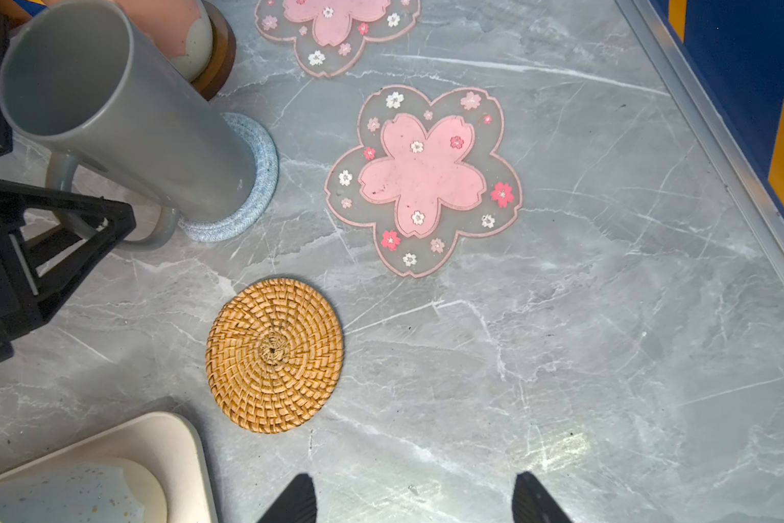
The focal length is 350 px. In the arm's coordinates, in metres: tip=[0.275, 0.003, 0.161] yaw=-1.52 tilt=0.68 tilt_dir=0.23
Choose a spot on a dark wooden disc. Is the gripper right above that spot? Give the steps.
Dark wooden disc: pixel (218, 55)
Going straight down, the gripper lands at: (440, 415)
Offset right in the image ≈ -0.191 m
Offset up in the image ≈ 0.289 m
Image right, in the arm's axes = (cos(yaw), sin(yaw)) = (cos(-1.52), sin(-1.52)) = (0.051, -0.999)
Image up, in the arm's axes = (-sin(yaw), cos(yaw)) = (0.999, 0.051)
Move = offset right * image right + offset up * image up = -0.191 * (0.051, -0.999) + 0.289 * (0.999, 0.051) = (0.279, 0.206) m
New position = tip + move = (0.275, 0.003) + (0.279, 0.206) = (0.554, 0.209) m
Distance to move = sqrt(0.279^2 + 0.206^2) = 0.347 m
Lined up (within 0.02 m)? 0.347 >= 0.02, so no
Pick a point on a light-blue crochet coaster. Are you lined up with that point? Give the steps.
Light-blue crochet coaster: pixel (263, 173)
Going straight down, the gripper lands at: (440, 415)
Offset right in the image ≈ -0.141 m
Offset up in the image ≈ 0.180 m
Image right, in the arm's axes = (cos(yaw), sin(yaw)) = (cos(-1.52), sin(-1.52)) = (0.051, -0.999)
Image up, in the arm's axes = (-sin(yaw), cos(yaw)) = (0.999, 0.051)
Move = offset right * image right + offset up * image up = -0.141 * (0.051, -0.999) + 0.180 * (0.999, 0.051) = (0.173, 0.150) m
New position = tip + move = (0.275, 0.003) + (0.173, 0.150) = (0.448, 0.153) m
Distance to move = sqrt(0.173^2 + 0.150^2) = 0.229 m
Lined up (within 0.02 m)? 0.229 >= 0.02, so no
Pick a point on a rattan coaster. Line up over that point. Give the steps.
Rattan coaster: pixel (275, 356)
Going straight down, the gripper lands at: (440, 415)
Offset right in the image ≈ -0.123 m
Offset up in the image ≈ 0.040 m
Image right, in the arm's axes = (cos(yaw), sin(yaw)) = (cos(-1.52), sin(-1.52)) = (0.051, -0.999)
Image up, in the arm's axes = (-sin(yaw), cos(yaw)) = (0.999, 0.051)
Move = offset right * image right + offset up * image up = -0.123 * (0.051, -0.999) + 0.040 * (0.999, 0.051) = (0.034, 0.125) m
New position = tip + move = (0.275, 0.003) + (0.034, 0.125) = (0.309, 0.128) m
Distance to move = sqrt(0.034^2 + 0.125^2) = 0.130 m
Lined up before moving (within 0.02 m)? 0.130 >= 0.02, so no
